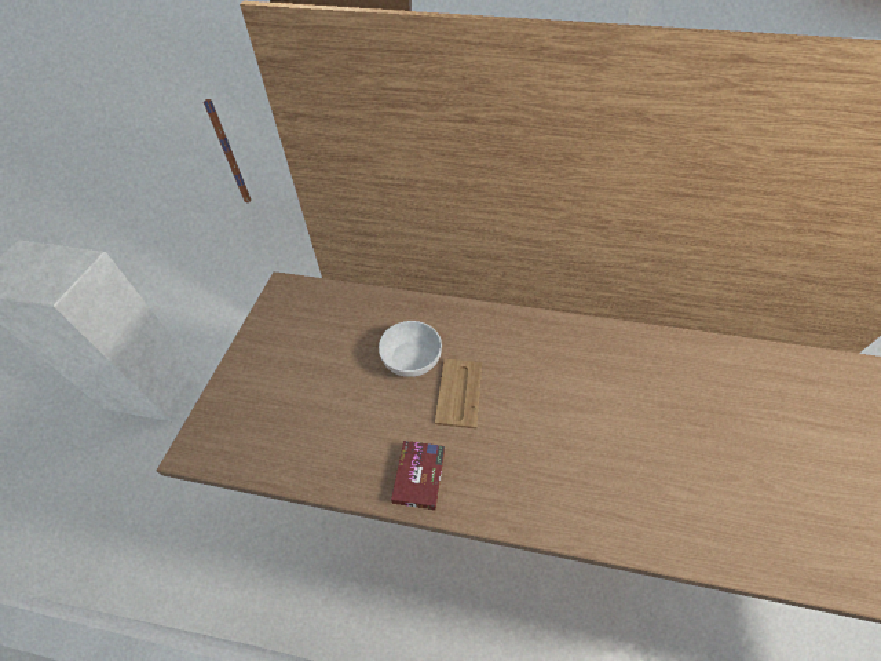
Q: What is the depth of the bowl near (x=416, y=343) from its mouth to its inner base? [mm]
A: 47
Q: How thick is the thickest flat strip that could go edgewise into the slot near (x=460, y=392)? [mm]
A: 23
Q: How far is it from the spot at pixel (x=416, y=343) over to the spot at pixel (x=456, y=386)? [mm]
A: 143
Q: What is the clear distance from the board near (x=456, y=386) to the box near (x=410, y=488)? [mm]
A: 55
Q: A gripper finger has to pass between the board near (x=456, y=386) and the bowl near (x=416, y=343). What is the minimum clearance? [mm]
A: 18
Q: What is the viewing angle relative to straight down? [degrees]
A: 38
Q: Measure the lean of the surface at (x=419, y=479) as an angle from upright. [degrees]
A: 90
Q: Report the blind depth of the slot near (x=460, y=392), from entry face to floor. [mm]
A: 7
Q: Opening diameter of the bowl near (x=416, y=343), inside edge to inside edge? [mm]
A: 131
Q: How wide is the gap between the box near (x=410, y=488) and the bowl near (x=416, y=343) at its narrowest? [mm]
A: 141
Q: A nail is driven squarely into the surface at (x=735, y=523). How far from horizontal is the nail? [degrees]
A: 90
